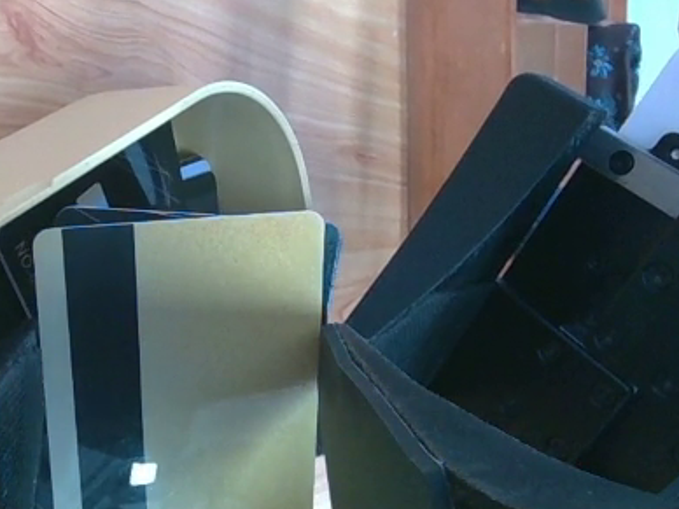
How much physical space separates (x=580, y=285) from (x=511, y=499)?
0.444 ft

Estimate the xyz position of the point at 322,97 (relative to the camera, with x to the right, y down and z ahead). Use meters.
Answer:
(-0.007, -0.061, 0.297)

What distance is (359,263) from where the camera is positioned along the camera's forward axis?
339mm

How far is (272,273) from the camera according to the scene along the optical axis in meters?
0.14

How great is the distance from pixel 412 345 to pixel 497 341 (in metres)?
0.03

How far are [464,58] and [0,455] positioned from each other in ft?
1.01

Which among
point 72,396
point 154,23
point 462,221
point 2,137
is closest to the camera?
point 72,396

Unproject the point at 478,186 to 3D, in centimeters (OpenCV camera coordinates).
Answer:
(3.1, -1.6, 18.3)

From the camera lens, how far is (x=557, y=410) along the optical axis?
193mm

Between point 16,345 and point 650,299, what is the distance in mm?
135

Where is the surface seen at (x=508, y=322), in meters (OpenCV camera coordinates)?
(0.040, 0.017, 0.199)

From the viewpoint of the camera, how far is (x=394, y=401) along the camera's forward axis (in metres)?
0.10

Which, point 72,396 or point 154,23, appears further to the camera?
point 154,23

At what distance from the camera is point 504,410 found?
0.656ft

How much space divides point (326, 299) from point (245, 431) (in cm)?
3.1

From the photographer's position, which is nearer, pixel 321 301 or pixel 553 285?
pixel 321 301

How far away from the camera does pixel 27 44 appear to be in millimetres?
163

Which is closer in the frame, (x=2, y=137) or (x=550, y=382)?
(x=2, y=137)

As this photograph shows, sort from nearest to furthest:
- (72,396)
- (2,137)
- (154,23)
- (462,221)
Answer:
1. (72,396)
2. (2,137)
3. (462,221)
4. (154,23)

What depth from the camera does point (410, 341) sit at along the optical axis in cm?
18.3

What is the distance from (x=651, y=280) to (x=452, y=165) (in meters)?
0.20

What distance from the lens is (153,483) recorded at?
0.15 meters

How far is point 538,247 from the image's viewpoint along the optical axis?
0.20 m
